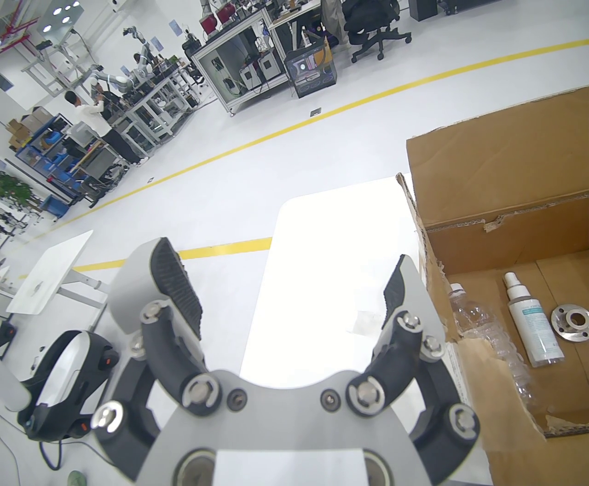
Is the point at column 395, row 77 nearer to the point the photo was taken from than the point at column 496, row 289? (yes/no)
no
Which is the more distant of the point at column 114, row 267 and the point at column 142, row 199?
The point at column 142, row 199, it's more distant.
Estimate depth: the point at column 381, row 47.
The camera is 221 cm from the point at column 381, row 47.
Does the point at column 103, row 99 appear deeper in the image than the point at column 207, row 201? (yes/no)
yes
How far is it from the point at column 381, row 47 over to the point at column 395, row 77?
Estimated: 63 cm.
